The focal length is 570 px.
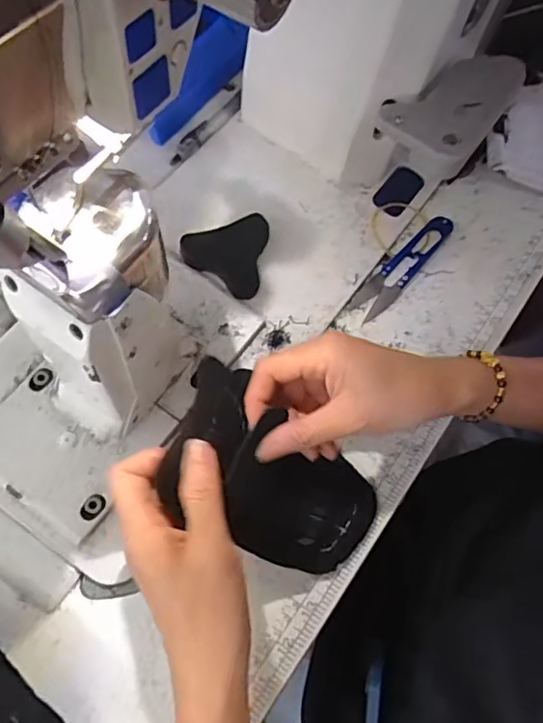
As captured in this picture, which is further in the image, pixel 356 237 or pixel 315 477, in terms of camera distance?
pixel 356 237

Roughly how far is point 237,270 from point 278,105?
0.185 meters

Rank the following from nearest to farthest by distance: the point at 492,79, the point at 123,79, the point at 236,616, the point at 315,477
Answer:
the point at 123,79 → the point at 236,616 → the point at 315,477 → the point at 492,79

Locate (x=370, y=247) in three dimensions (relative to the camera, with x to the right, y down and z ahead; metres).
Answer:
(0.082, -0.094, 0.465)

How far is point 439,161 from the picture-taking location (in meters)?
0.391

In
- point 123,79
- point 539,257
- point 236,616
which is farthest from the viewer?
point 539,257

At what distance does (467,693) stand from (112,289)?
0.835 ft

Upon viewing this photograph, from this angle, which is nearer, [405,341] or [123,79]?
[123,79]

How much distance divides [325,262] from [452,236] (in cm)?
11.3

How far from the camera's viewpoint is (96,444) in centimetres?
38.3

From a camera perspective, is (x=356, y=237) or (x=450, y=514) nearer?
(x=450, y=514)

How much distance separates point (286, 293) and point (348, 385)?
146 millimetres

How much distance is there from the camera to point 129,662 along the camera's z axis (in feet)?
1.133

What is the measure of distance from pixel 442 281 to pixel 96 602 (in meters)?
0.343

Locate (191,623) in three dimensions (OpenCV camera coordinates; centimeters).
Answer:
(-3.7, 12.3, 26.5)

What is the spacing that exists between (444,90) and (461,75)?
22 millimetres

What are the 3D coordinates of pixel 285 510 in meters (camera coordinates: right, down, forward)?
(0.010, 0.096, 0.361)

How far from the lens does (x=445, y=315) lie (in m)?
0.441

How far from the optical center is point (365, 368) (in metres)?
0.318

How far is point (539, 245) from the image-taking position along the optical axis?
0.467 metres

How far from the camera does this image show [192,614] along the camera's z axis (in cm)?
26.5

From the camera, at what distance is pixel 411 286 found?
45.4 cm

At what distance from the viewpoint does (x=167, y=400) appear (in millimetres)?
400
